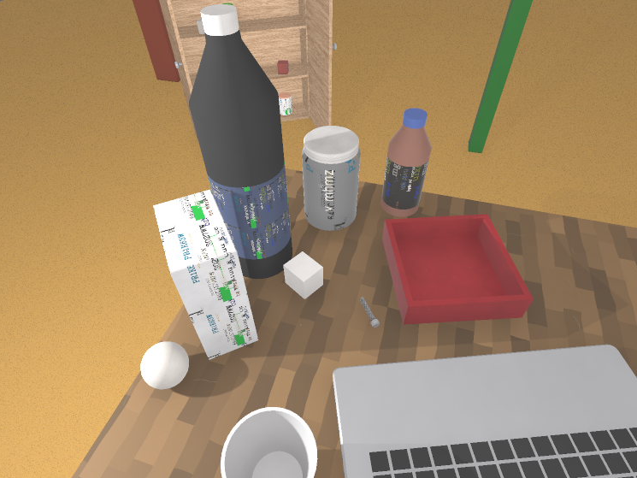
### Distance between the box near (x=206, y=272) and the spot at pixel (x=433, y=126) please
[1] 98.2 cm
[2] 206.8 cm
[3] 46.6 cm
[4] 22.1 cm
2

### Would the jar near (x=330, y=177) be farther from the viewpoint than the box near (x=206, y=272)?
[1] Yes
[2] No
1

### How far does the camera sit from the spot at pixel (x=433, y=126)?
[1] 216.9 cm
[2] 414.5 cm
1

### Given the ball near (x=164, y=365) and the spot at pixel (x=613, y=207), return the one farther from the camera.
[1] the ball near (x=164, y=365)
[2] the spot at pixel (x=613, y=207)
2

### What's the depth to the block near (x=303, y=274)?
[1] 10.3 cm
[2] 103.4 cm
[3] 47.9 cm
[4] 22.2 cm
3

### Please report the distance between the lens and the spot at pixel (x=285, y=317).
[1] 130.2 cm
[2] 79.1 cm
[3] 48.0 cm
3

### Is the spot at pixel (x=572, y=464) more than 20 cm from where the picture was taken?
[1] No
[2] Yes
2

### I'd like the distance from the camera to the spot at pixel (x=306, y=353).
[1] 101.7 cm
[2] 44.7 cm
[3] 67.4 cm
2

